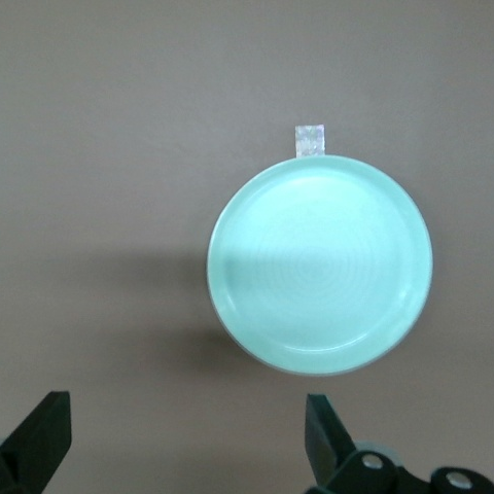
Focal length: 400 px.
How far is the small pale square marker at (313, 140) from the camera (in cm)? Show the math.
Physical span: about 2.4 cm
Opposite edges: (295, 141), (324, 140)
Apparent span = sqrt((324 - 295)^2 + (141 - 140)^2) = 29 px
Distance = focal length * physical span / apparent span = 400 * 2.4 / 29 = 33.1 cm
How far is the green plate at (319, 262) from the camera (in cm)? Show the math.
Physical span: about 18.8 cm
Opposite edges: (207, 265), (431, 265)
Apparent span = 431 - 207 = 224 px
Distance = focal length * physical span / apparent span = 400 * 18.8 / 224 = 33.6 cm
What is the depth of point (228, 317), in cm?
34.9
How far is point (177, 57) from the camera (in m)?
0.332
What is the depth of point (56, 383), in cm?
37.2
